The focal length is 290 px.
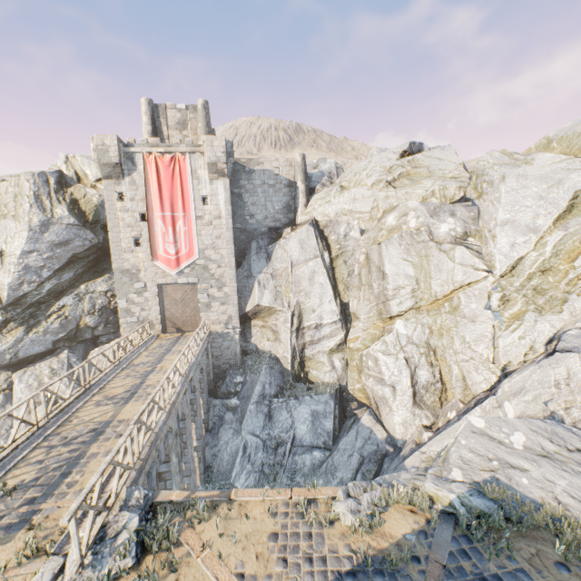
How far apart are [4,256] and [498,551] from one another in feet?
97.6

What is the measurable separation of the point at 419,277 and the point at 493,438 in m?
11.2

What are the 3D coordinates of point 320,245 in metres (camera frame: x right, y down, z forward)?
(2.40, -3.66, 23.67)

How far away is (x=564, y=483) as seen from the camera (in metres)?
6.54

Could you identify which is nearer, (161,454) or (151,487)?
(151,487)

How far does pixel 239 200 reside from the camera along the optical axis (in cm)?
2556

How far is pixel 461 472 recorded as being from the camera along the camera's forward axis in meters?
7.00

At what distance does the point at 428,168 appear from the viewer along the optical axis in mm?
22906

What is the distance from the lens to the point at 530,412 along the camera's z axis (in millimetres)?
10117

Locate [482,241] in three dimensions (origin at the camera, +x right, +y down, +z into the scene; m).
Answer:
(10.60, -2.68, 16.03)

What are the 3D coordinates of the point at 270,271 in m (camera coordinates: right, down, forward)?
(-1.72, -1.57, 24.53)

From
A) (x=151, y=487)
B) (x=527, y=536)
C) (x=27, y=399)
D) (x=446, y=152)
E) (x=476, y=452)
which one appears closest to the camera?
(x=527, y=536)

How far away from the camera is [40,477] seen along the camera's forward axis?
7.86m

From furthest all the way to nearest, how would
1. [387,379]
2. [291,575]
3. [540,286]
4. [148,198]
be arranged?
1. [148,198]
2. [387,379]
3. [540,286]
4. [291,575]

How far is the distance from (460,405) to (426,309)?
534 cm

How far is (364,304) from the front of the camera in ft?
67.7

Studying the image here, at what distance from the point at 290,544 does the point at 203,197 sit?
902 inches

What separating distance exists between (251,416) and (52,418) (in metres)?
11.5

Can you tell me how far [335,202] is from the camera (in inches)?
960

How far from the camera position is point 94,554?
18.3 ft

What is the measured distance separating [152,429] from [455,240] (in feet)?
57.7

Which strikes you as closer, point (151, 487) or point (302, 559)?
point (302, 559)

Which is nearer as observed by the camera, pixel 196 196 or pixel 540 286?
pixel 540 286
